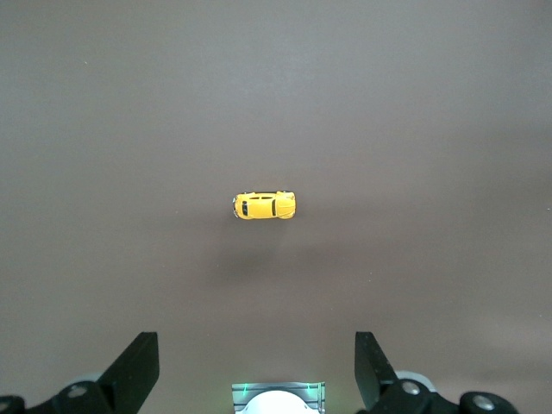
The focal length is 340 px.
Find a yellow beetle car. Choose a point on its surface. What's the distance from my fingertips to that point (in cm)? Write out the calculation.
Where the fingertips would meet: pixel (257, 337), depth: about 16.4 cm
Yellow beetle car: pixel (267, 204), depth: about 57.2 cm
Forward = object depth - fingertip depth = 57.2 - 16.4 = 40.8 cm
Right of the fingertips: about -0.8 cm
Down from the fingertips: about -7.2 cm
Straight-line distance = sqrt(forward^2 + right^2 + down^2) = sqrt(40.8^2 + (-0.8)^2 + (-7.2)^2) = 41.4 cm
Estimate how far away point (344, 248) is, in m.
0.62
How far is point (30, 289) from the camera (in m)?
0.65
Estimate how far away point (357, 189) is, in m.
0.60
